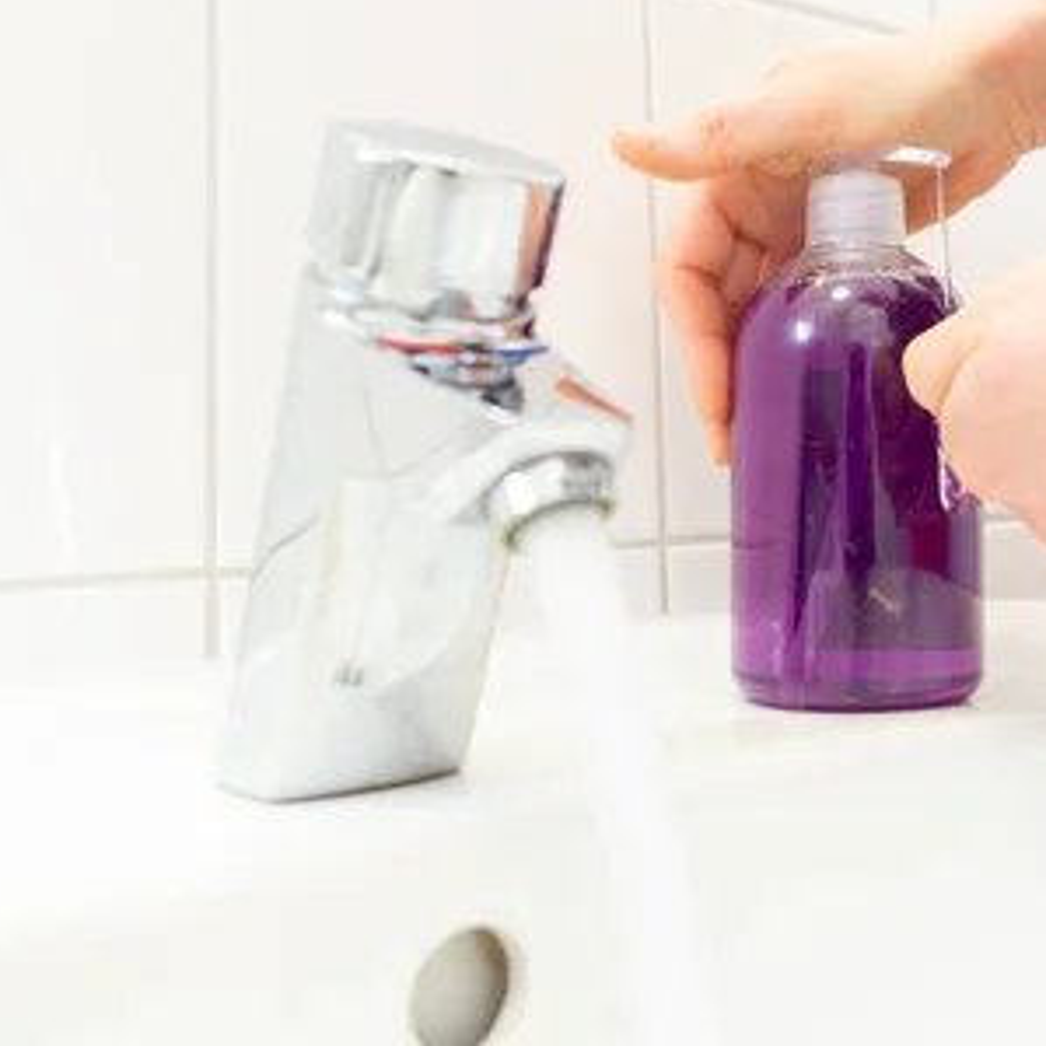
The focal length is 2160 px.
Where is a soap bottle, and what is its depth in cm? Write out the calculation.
Position in the image: (844, 474)
Edge pixels: (837, 159), (858, 704)
Size in the image = √((858 - 837)² + (704 - 159)²) = 545 px
Physical size ≈ 16.0 cm
Depth = focal length × physical size / size in the image = 2160 × 16.0 / 545 = 63.4 cm
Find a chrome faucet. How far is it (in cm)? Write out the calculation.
Position in the image: (404, 467)
Edge pixels: (341, 788), (474, 145)
Size in the image = √((474 - 341)² + (788 - 145)²) = 657 px
Physical size ≈ 14.8 cm
Depth = focal length × physical size / size in the image = 2160 × 14.8 / 657 = 48.7 cm
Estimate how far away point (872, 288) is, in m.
0.640
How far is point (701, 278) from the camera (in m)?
0.734
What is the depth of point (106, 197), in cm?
66.7
